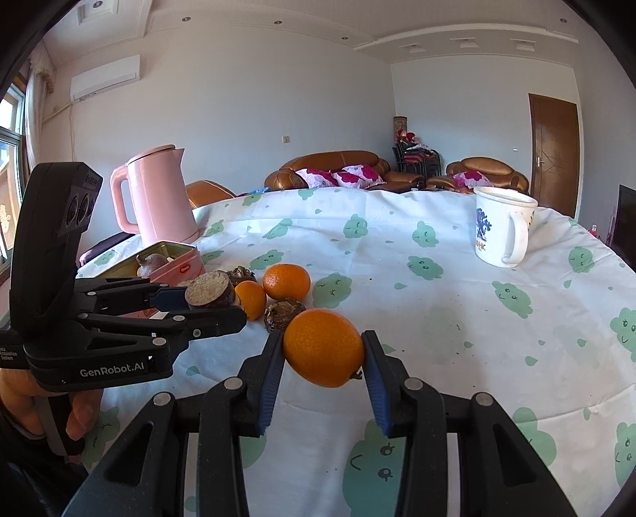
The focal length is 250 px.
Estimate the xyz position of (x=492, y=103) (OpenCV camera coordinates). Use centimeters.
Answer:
(272.2, -270.7, 242.4)

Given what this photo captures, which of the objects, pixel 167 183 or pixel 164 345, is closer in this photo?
pixel 164 345

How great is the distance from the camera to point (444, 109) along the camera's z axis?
3.11 metres

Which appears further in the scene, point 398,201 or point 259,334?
point 398,201

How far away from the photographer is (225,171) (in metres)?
2.42

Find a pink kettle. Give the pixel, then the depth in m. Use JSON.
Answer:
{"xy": [155, 198], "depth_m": 0.405}

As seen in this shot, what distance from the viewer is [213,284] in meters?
0.15

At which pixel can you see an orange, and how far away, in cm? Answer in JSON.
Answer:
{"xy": [324, 348], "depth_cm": 10.0}

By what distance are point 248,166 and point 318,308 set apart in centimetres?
279.7

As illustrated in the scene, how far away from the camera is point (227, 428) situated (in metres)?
0.06

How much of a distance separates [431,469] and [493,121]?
4456mm

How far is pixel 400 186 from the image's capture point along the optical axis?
294.5cm

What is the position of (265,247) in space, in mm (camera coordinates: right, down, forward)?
(-93, -44, 398)

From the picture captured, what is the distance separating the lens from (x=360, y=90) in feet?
10.43

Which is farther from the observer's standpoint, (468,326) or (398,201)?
(398,201)

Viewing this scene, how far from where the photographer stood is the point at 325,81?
2749 mm

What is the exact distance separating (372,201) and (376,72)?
4604 millimetres

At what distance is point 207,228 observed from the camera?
1.742 feet

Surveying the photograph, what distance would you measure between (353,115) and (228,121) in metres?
2.05
